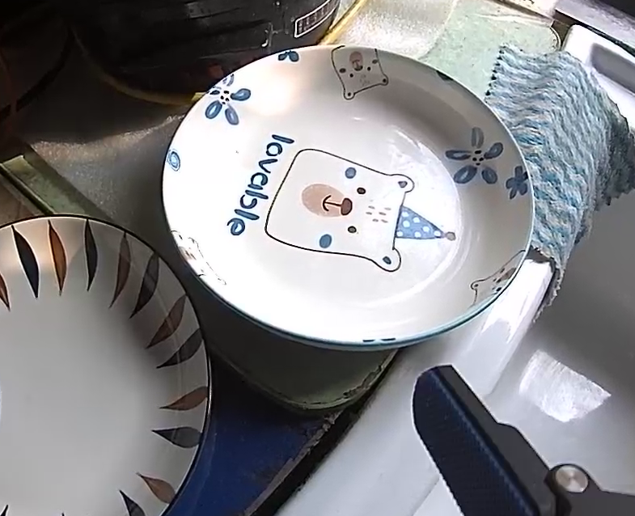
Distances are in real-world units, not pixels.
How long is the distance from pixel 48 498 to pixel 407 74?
304 mm

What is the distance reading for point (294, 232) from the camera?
25.1 centimetres

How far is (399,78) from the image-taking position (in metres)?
0.284

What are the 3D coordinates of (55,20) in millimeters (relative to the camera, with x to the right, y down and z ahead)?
(-239, -229, 384)

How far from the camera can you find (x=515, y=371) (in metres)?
0.355

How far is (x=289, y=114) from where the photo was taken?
0.288 metres

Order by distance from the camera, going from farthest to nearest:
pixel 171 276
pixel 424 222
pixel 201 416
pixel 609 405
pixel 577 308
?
pixel 577 308
pixel 609 405
pixel 424 222
pixel 171 276
pixel 201 416

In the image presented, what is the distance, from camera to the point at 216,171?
0.260m

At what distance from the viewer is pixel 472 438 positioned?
90mm

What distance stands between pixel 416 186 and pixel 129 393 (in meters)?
0.186

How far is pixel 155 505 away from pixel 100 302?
0.119m

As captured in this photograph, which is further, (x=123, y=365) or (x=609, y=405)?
(x=609, y=405)

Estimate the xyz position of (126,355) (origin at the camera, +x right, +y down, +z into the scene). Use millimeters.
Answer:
(-97, 52, 239)

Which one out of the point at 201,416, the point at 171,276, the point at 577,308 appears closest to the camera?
the point at 201,416

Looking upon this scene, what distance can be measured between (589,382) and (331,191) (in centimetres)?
27.3

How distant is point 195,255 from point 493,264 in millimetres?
141

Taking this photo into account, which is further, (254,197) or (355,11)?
(355,11)

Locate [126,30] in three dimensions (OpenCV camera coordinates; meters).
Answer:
(-0.109, -0.138, 0.259)

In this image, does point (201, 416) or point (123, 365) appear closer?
point (201, 416)

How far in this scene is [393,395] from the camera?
22.6cm

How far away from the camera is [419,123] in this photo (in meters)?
0.286

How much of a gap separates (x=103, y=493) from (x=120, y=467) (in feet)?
0.053

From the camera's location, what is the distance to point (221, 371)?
244 millimetres
